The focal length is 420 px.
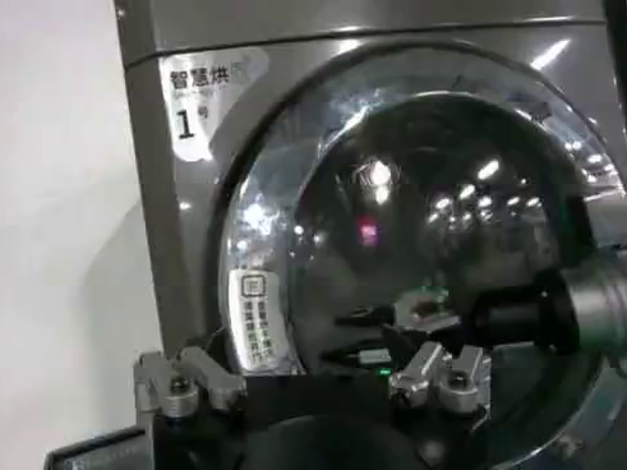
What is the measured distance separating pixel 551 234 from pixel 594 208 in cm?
24.5

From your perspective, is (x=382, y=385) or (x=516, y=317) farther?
(x=516, y=317)

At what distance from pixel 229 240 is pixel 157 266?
96 mm

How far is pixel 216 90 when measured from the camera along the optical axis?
48.5 centimetres

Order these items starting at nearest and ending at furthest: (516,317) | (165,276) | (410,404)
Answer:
1. (410,404)
2. (516,317)
3. (165,276)

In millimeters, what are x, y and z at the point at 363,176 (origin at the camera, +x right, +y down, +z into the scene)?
(61, -72, 528)

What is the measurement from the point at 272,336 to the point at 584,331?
0.953ft

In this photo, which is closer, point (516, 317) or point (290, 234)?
point (516, 317)

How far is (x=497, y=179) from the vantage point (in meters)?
0.57

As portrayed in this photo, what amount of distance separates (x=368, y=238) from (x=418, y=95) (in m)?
0.19

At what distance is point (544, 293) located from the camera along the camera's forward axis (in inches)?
13.73

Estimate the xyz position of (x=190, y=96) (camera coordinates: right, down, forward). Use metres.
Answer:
(-0.142, -0.159, 0.479)

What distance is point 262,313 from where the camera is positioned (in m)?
0.47

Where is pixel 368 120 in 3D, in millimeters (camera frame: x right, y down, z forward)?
(66, -139, 521)

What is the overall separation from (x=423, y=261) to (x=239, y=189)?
24.6 centimetres

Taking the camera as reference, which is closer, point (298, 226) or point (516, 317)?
point (516, 317)

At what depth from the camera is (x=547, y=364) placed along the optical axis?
561mm

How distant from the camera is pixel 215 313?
479 millimetres

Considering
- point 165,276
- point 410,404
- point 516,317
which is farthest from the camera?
point 165,276

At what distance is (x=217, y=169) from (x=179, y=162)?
44 millimetres

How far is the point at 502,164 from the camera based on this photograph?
1.870ft

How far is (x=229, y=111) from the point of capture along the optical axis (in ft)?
1.59

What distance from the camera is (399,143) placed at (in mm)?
541
